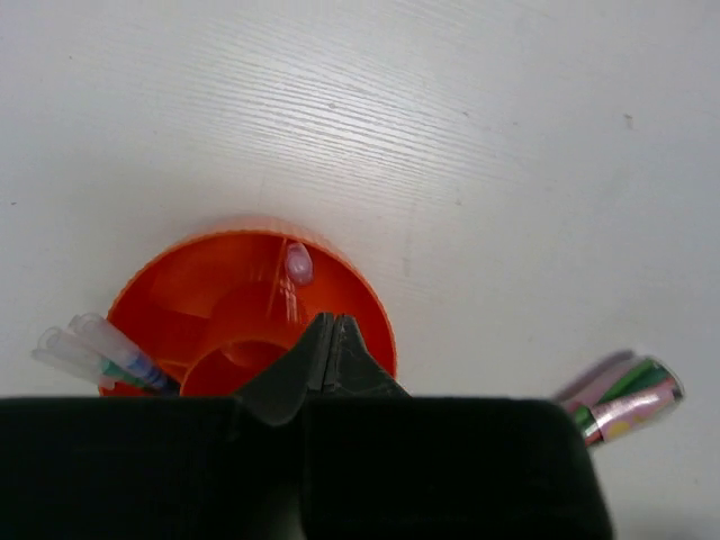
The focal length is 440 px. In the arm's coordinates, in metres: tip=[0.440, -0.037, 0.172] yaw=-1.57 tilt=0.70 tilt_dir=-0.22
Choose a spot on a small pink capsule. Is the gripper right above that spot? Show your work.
Small pink capsule: at (298, 263)
Going straight down, the gripper lands at: (303, 250)
Offset right in the image: about -0.008 m
Offset up in the image: about 0.007 m (measured parallel to the ground, though from here the point appears below the landing spot)
Image right, in the arm's axes = (cos(yaw), sin(yaw)) = (cos(-1.57), sin(-1.57)) = (0.001, -1.000)
Image up, in the arm's axes = (-sin(yaw), cos(yaw)) = (1.000, 0.001)
Move = offset right * image right + offset up * image up = -0.008 * (0.001, -1.000) + 0.007 * (1.000, 0.001) = (0.007, 0.008) m
New position = tip + move = (0.440, -0.037) + (0.007, 0.008) = (0.447, -0.029) m
Length of the move = sqrt(0.007^2 + 0.008^2) = 0.011 m
Lined up (within 0.02 m)? 0.011 < 0.02, so yes
